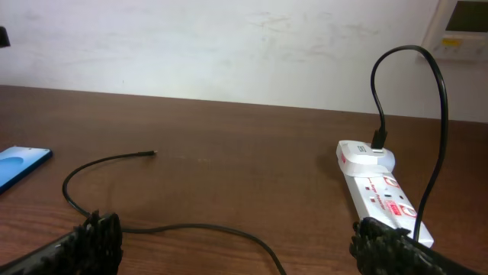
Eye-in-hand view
The distance separating the white plug block @ column 380, row 199 from the fingertips is 28.3 centimeters.
With respect to the gripper tips, the lateral displacement of the phone is 34.2 centimeters left.
Along the gripper's pointing direction, the phone lies ahead of the fingertips by 25.4 centimeters.
